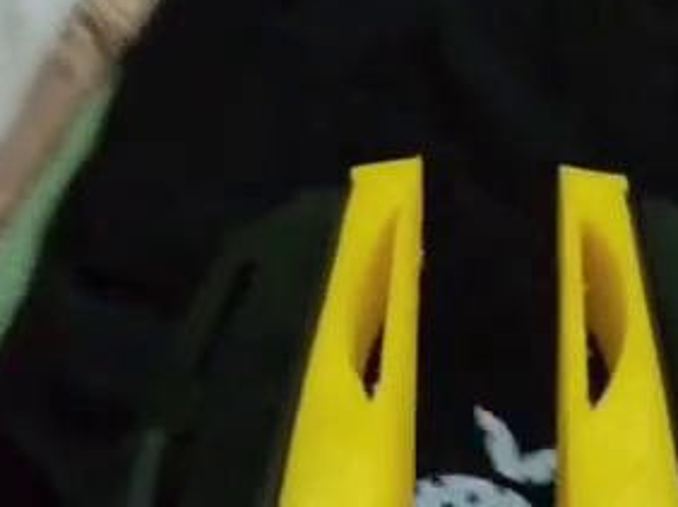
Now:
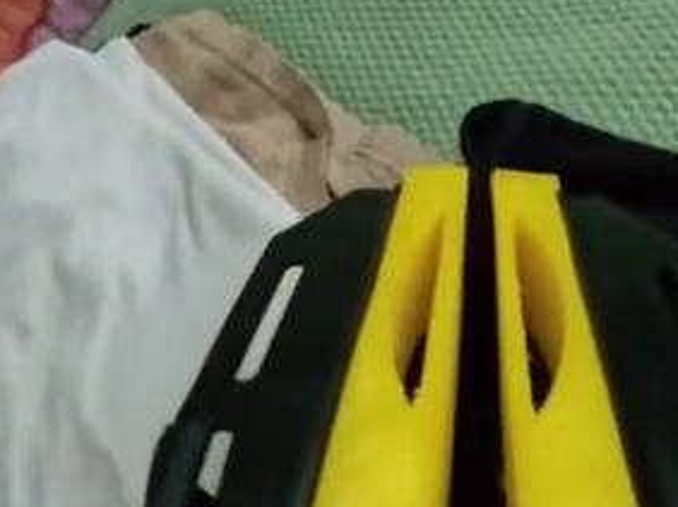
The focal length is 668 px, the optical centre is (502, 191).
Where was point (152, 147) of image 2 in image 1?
out of view
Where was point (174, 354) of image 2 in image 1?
out of view
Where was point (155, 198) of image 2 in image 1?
out of view
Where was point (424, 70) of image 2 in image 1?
out of view
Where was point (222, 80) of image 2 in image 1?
out of view
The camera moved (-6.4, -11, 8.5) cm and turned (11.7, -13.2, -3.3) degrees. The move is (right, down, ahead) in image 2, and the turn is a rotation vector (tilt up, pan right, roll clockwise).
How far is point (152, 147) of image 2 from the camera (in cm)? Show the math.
Same point in image 1: out of view, so can't triangulate
Depth ≈ 28.9 cm
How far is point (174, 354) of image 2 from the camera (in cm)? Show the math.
Same point in image 1: out of view, so can't triangulate
Depth ≈ 24.0 cm
